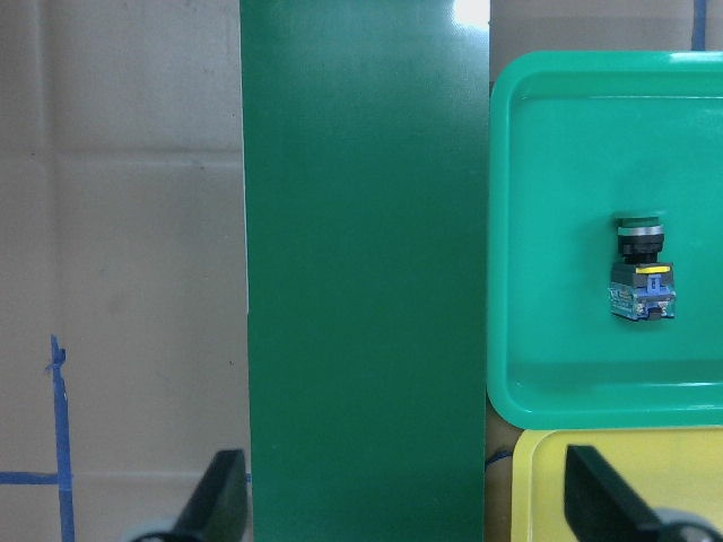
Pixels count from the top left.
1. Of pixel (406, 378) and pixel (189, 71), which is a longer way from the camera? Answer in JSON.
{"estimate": "pixel (189, 71)"}
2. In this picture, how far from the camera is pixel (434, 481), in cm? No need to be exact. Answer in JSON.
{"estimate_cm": 33}
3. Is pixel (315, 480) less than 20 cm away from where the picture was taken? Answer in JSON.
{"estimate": false}
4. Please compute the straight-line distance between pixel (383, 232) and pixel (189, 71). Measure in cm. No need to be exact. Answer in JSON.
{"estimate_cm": 19}
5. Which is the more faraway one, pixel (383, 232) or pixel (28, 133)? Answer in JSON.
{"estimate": "pixel (28, 133)"}
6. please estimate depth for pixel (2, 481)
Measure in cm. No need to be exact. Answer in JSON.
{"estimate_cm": 40}
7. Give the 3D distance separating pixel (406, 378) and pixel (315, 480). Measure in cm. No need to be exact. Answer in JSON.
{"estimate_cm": 9}
